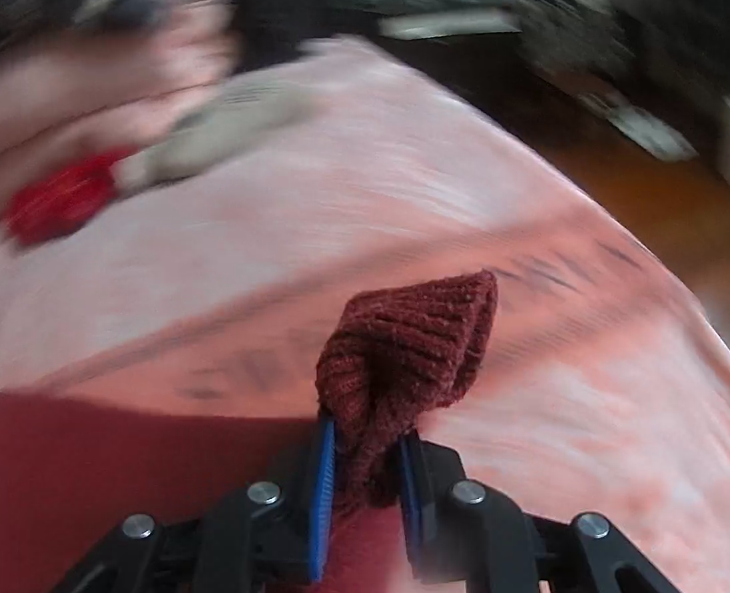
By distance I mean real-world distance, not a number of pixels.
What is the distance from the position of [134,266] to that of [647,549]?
0.456 metres

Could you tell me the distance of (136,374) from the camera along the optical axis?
0.870ft

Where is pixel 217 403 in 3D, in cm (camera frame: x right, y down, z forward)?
(-9.2, 6.6, 23.7)

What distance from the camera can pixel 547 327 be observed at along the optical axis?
23.9 centimetres

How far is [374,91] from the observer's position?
54.8cm

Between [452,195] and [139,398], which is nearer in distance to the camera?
[139,398]

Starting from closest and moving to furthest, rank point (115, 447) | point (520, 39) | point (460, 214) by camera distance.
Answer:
point (115, 447) < point (460, 214) < point (520, 39)

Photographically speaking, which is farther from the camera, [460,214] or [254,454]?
[460,214]

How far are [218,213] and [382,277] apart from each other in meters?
0.197

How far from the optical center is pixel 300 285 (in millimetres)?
292

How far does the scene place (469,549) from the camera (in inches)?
2.42

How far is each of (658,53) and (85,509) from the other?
2.193 meters

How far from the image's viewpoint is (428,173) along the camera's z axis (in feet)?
1.216

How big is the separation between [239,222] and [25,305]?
0.310 m

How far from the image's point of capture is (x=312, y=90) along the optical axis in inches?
22.95

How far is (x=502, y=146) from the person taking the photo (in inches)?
15.51

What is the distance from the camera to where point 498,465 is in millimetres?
189

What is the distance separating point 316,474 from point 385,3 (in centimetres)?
141.5

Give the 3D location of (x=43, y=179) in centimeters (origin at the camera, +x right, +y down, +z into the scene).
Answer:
(-55.1, -20.9, 52.3)

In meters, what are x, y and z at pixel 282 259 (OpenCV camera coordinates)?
(-0.064, -0.029, 0.315)

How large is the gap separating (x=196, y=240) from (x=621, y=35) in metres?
2.053

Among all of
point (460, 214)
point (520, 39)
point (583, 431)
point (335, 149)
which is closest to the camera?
point (583, 431)

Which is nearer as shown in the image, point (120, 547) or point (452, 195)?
point (120, 547)
